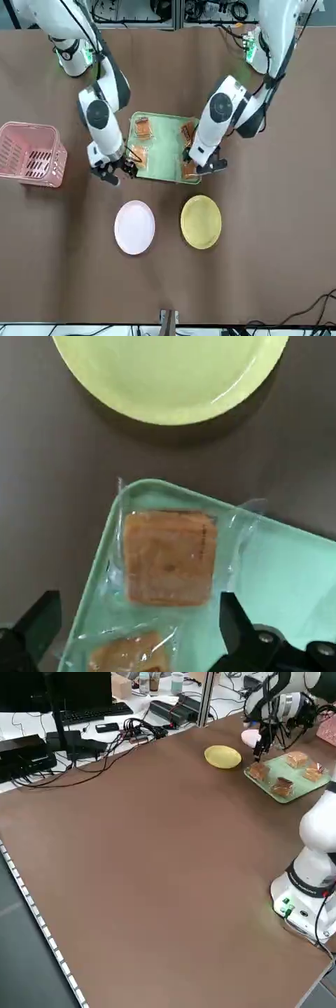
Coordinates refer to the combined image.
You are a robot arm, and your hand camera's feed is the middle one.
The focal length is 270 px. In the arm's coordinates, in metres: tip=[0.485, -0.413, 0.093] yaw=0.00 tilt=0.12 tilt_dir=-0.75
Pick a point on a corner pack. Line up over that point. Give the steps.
Corner pack: at (169, 556)
Going straight down, the gripper lands at: (140, 558)
Offset right in the image ≈ 0.021 m
Offset up in the image ≈ 0.001 m
Image right, in the arm's axes = (cos(yaw), sin(yaw)) = (cos(0.00), sin(0.00)) = (1.000, 0.000)
Image up, in the arm's axes = (-sin(yaw), cos(yaw)) = (0.000, 1.000)
Move = offset right × image right + offset up × image up = 0.021 × (1.000, 0.000) + 0.001 × (0.000, 1.000) = (0.021, 0.001) m
Target = tip + move = (0.485, -0.413) + (0.021, 0.001) = (0.506, -0.412) m
Length of the move = √(0.021² + 0.001²) = 0.021 m
Lined up before moving (within 0.02 m)? 0.021 ≥ 0.02, so no
